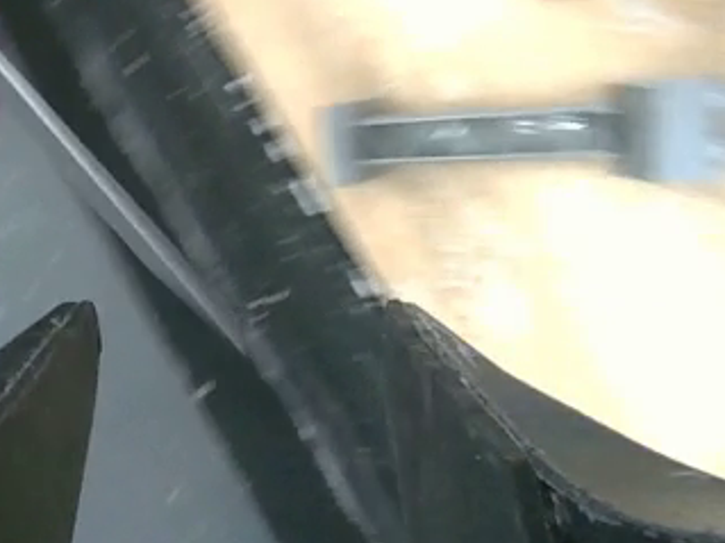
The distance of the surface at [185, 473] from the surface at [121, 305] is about 0.09 m.
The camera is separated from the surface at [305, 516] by 0.41 m.
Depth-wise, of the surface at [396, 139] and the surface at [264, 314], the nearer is the surface at [396, 139].
